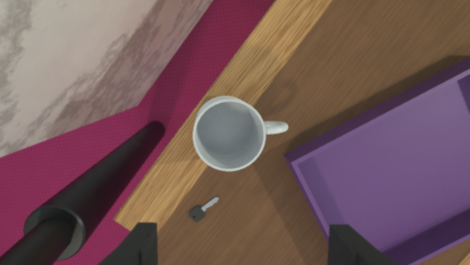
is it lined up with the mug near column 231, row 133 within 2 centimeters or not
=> yes
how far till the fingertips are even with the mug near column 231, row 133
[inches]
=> 11.4 inches
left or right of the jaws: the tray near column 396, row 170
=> right
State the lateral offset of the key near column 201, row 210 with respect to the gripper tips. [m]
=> left: 0.041 meters
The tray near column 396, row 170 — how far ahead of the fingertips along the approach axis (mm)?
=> 309 millimeters
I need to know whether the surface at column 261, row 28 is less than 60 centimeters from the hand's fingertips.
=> yes
